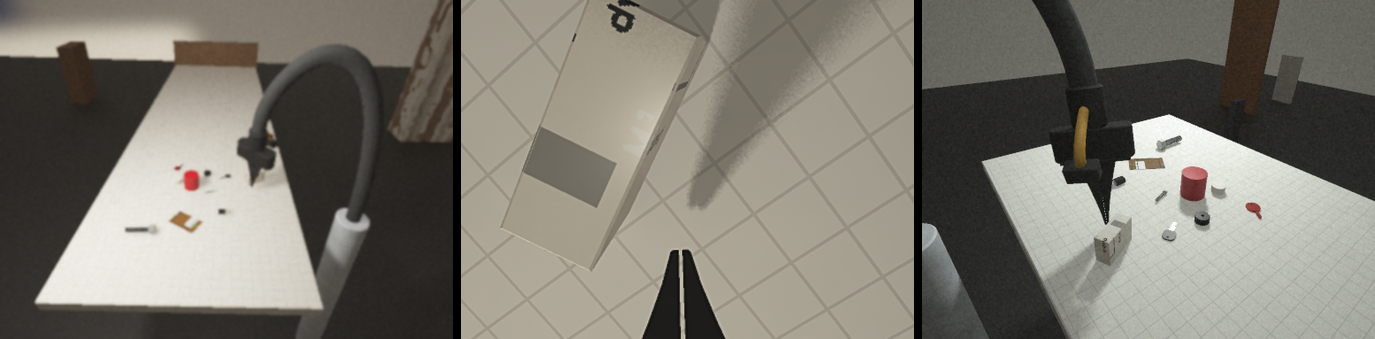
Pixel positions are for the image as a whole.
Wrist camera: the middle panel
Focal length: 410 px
Of the box near (601, 127) and the spot at (799, 168), the one sitting further away is the spot at (799, 168).
The real-world distance between the spot at (799, 168) and the box near (601, 127) is approximately 3 inches.
The camera sees the spot at (586, 296) at a depth of 6 inches.
The spot at (498, 292) appears at a camera distance of 6 inches.
